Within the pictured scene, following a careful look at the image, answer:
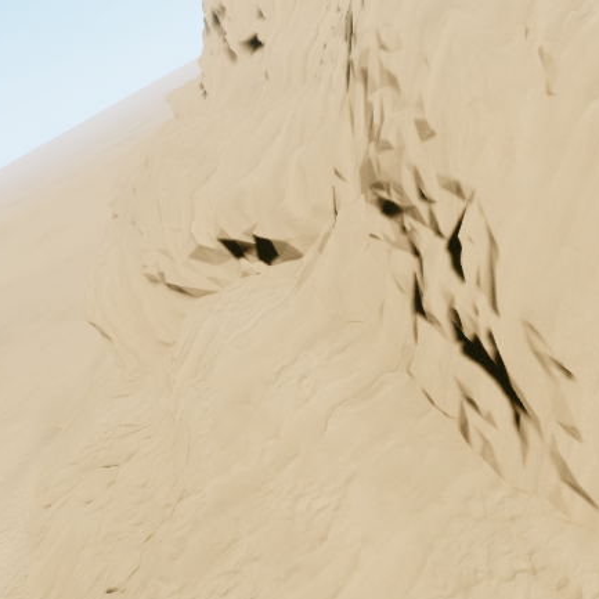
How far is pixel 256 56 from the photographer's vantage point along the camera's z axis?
23.0 meters

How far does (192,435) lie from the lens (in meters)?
14.6

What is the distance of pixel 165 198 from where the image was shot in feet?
57.2

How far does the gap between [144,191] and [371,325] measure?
438 inches

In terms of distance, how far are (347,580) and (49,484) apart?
1417cm

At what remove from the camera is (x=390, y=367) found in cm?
1574

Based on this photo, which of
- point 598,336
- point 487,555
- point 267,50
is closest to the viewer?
point 598,336

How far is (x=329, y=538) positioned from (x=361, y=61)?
14.1m

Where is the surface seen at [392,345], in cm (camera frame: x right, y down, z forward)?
(310, 149, 1600)

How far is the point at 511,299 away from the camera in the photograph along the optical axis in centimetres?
1171

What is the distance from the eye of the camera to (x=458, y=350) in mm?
13876

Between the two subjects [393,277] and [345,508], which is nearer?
[345,508]

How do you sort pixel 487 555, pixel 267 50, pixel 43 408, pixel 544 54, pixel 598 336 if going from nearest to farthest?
pixel 598 336, pixel 487 555, pixel 544 54, pixel 267 50, pixel 43 408

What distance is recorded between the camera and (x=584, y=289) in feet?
36.5

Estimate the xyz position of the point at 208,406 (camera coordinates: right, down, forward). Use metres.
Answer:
(-3.19, 3.56, 15.16)

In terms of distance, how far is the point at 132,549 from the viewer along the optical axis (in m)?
13.2

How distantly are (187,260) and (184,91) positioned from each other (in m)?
18.7

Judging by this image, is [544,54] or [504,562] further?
[544,54]

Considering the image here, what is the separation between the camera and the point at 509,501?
41.0 ft

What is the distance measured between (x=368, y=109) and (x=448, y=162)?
3531 mm

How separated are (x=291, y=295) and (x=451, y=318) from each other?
5989 mm

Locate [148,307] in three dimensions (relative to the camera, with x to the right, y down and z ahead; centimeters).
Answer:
(-768, 35, 2169)

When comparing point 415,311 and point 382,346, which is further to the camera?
point 382,346
